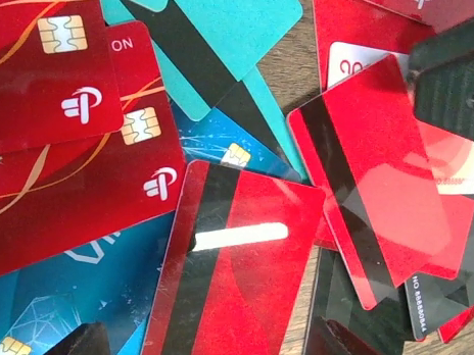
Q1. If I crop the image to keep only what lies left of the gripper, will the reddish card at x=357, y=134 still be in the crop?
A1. no

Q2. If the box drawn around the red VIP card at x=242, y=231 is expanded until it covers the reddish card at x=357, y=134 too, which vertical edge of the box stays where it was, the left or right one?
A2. left

